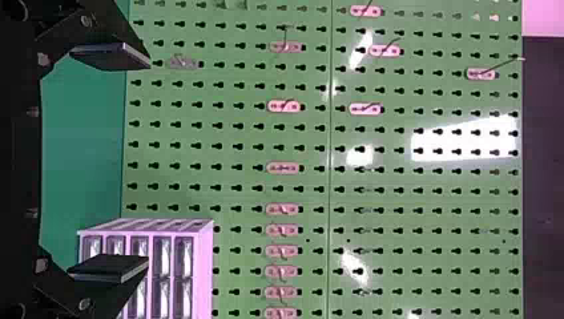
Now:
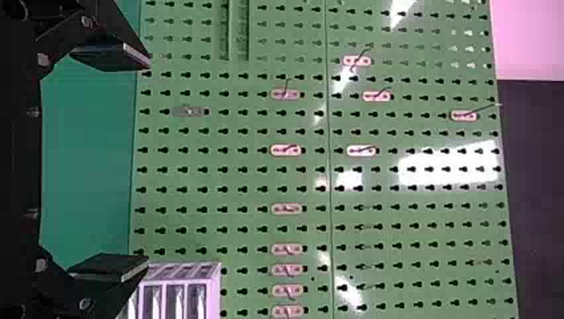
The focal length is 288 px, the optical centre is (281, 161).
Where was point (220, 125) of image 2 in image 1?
[215, 79]
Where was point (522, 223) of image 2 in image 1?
[536, 194]
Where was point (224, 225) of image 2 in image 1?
[217, 182]
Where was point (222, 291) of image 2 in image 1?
[215, 249]
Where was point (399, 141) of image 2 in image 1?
[407, 100]
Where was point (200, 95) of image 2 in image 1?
[194, 46]
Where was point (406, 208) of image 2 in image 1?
[410, 171]
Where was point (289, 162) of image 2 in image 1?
[287, 119]
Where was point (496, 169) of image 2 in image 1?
[513, 134]
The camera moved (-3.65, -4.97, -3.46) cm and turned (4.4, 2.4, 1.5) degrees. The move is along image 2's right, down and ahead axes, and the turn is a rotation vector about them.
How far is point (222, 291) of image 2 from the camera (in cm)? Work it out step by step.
Same point in image 1: (215, 249)
Lens distortion: small
Corrected for the turn = (215, 249) rotated by (-4.4, -2.4, -1.5) degrees = (203, 277)
Parallax in x = 203 − 222 = -19 px
Pixels from centre = 203 − 281 = -78 px
Depth = (focal length × move right − pixels from centre × move ahead) ÷ parallax = (288 × (-3.65) − (-78) × (-3.46)) ÷ (-19) = (-1051.2 − 269.88) ÷ (-19) = -1321.08 ÷ (-19) = 69.5 cm
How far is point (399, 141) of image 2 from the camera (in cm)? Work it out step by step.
Same point in image 1: (407, 100)
Lens distortion: small
Corrected for the turn = (407, 100) rotated by (-4.4, -2.4, -1.5) degrees = (390, 121)
Parallax in y = 121 − 141 = -20 px
Pixels from centre = 121 − 161 = -40 px
Depth = (focal length × move down − pixels from centre × move ahead) ÷ parallax = (288 × (-4.97) − (-40) × (-3.46)) ÷ (-20) = (-1431.36 − 138.4) ÷ (-20) = -1569.76 ÷ (-20) = 78.5 cm
